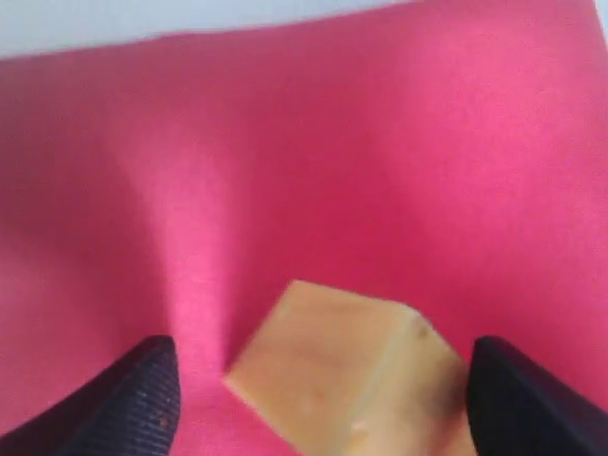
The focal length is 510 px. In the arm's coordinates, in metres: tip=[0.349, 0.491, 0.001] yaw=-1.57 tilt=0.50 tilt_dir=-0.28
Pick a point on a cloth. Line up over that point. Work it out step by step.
Cloth: at (431, 156)
Spot straight below the gripper: (328, 375)
Offset right in the picture ≈ 0.032 m
Offset up in the picture ≈ 0.059 m
Picture right, in the arm's axes = (cos(yaw), sin(yaw)) = (cos(-1.57), sin(-1.57)) = (0.001, -1.000)
Picture up, in the arm's axes = (-sin(yaw), cos(yaw)) = (1.000, 0.001)
Move = offset right × picture right + offset up × picture up = 0.032 × (0.001, -1.000) + 0.059 × (1.000, 0.001) = (0.059, -0.032) m
Target = tip + move = (0.349, 0.491) + (0.059, -0.032) = (0.408, 0.459) m
Distance to move = √(0.059² + (-0.032)²) = 0.067 m
Already lined up (within 0.02 m)? 0.067 ≥ 0.02, so no
